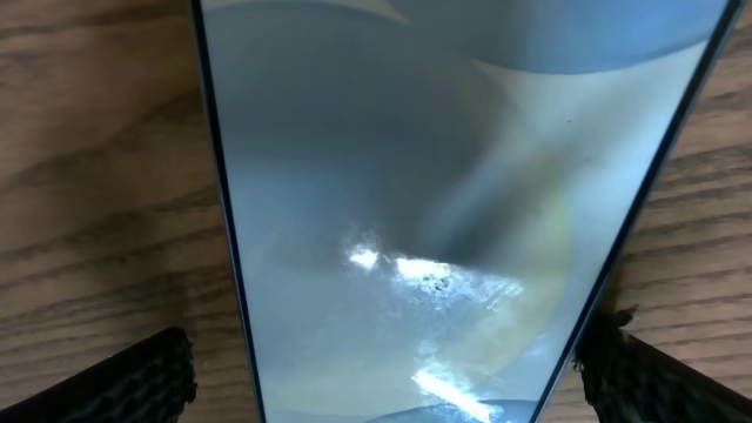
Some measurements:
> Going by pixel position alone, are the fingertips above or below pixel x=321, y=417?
above
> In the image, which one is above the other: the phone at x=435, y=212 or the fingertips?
the phone at x=435, y=212
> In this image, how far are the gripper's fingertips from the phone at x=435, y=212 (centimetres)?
4.5
